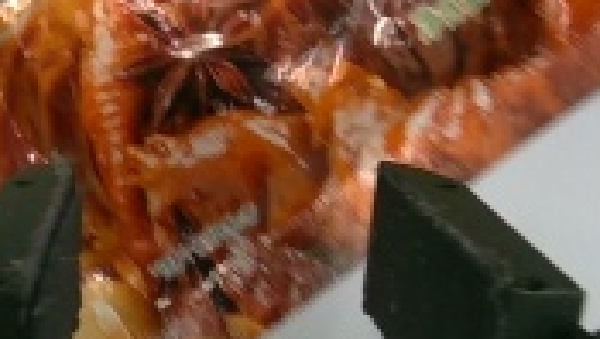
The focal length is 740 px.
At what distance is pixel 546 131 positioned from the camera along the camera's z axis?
18.3cm

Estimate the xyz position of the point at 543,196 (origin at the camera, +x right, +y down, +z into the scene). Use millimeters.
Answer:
(52, 6, 175)

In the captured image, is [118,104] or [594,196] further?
[594,196]

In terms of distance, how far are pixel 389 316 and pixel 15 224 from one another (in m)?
0.051

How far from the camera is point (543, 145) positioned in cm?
18.2

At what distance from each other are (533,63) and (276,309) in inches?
3.31

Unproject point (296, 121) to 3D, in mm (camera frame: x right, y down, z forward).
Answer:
(-1, -10, 164)

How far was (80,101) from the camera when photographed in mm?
151

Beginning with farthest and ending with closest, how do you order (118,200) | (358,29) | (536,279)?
(358,29)
(118,200)
(536,279)

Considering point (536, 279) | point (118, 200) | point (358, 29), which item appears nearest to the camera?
point (536, 279)

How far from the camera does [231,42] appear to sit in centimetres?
16.4

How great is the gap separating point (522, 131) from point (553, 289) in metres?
0.105

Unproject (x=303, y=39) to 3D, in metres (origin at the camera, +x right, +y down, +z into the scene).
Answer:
(0.000, -0.029, 0.169)

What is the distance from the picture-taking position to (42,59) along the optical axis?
14.9 centimetres

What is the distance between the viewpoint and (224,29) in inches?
6.45

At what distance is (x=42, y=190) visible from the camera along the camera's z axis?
0.294 ft

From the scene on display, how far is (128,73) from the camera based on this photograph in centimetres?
15.5

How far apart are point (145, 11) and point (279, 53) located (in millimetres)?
31

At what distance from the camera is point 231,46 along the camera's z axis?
16.4cm

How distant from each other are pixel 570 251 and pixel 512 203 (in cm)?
1.5

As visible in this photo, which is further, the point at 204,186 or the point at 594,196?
the point at 594,196

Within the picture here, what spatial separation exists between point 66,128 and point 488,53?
3.86 inches
